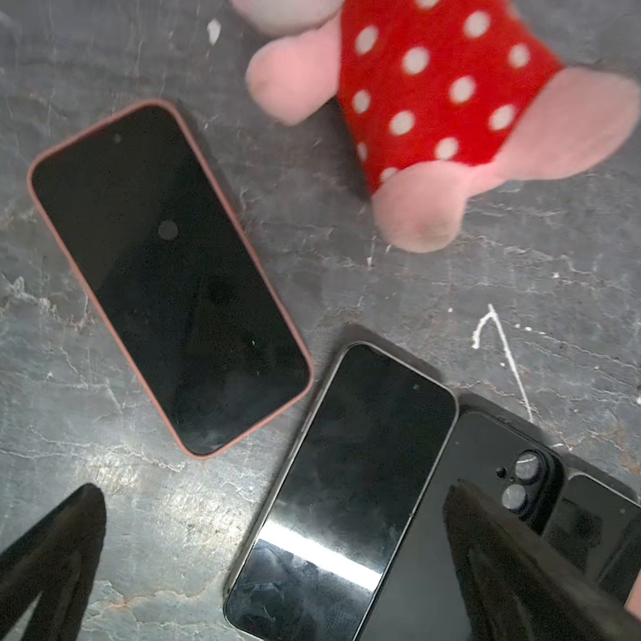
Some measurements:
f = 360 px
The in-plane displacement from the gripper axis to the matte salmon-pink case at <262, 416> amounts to 7 mm to the left and 37 mm down.
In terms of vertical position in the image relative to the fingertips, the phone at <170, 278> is further up.
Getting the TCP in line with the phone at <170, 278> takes 50 mm to the left and 23 mm up.
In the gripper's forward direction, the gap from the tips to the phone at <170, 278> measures 95 mm.
